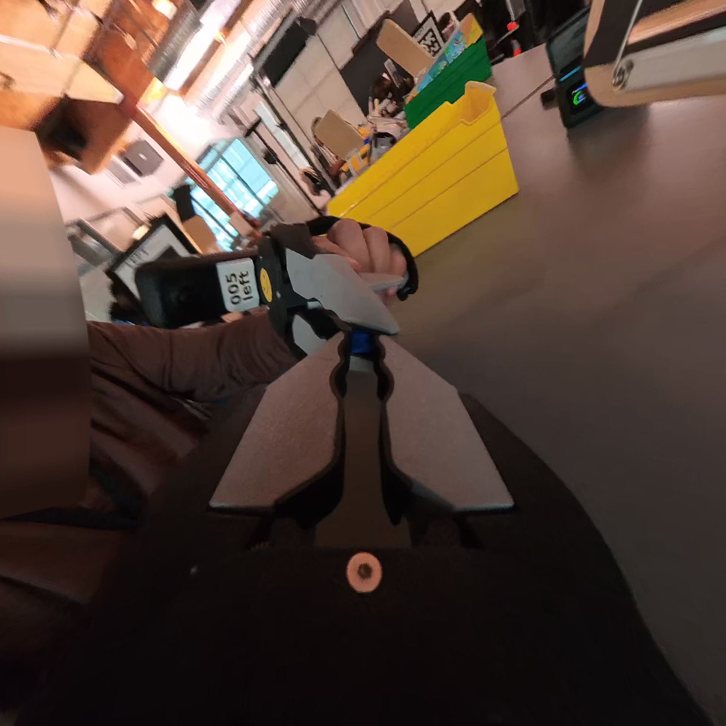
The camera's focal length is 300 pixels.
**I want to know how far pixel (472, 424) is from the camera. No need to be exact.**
0.08 metres

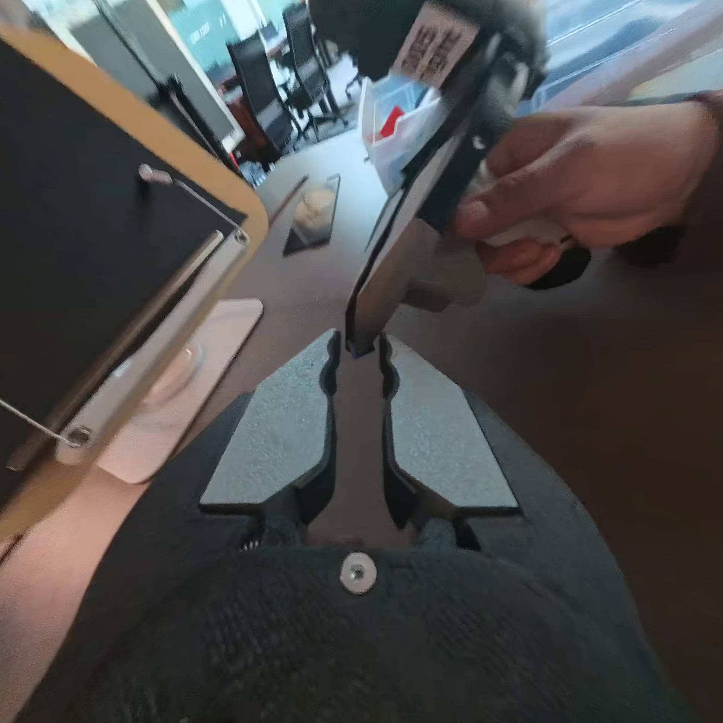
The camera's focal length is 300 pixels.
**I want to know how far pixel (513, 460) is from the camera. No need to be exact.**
0.07 metres

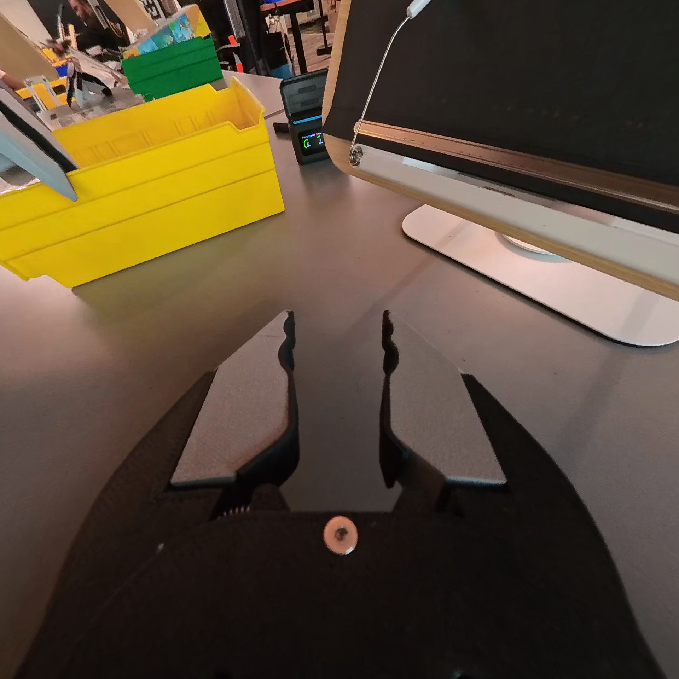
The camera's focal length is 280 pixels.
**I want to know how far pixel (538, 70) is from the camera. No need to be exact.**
0.13 metres

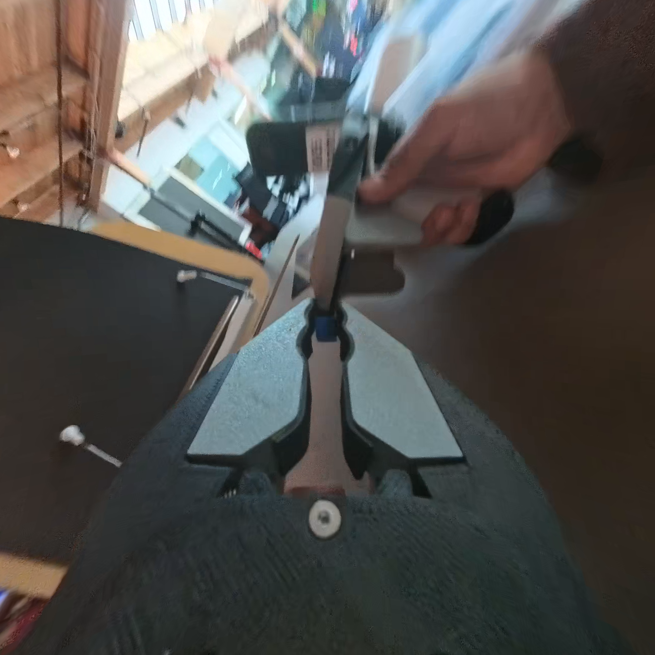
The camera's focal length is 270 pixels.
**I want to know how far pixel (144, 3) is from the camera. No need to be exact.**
4.65 metres

